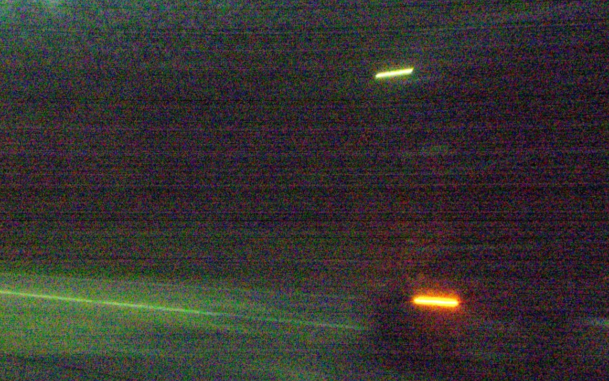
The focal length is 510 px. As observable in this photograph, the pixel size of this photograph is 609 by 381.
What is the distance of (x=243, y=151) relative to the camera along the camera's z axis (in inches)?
1050

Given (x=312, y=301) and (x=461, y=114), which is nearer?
(x=461, y=114)

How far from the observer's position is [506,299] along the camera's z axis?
521cm

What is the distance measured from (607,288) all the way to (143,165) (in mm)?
24352

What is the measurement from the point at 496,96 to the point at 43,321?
7.40 metres

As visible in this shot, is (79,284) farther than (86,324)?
Yes

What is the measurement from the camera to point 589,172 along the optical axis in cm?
505

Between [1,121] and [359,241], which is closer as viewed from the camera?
[359,241]

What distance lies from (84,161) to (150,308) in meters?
25.0

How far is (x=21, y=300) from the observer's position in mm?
10479

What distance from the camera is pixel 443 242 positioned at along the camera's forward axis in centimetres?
562

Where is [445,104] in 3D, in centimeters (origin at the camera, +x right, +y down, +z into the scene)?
(158, -94, 629)

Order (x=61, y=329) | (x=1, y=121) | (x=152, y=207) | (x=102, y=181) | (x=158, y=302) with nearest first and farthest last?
1. (x=61, y=329)
2. (x=158, y=302)
3. (x=152, y=207)
4. (x=102, y=181)
5. (x=1, y=121)

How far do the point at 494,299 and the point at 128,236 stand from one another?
19684mm

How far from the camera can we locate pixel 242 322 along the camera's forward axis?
8450mm

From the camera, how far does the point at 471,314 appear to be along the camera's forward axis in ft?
17.5

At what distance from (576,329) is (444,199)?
163 cm

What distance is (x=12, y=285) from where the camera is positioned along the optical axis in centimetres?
1338

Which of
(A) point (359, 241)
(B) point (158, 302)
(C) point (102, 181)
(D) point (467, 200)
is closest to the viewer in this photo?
(D) point (467, 200)

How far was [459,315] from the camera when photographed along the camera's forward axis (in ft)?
17.9

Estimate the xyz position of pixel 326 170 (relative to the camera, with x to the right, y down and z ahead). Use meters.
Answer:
(0.83, -0.82, 22.39)

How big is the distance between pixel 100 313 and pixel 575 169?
7.73 meters

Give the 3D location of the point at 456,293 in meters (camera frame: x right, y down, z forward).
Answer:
(1.52, 1.01, 5.47)
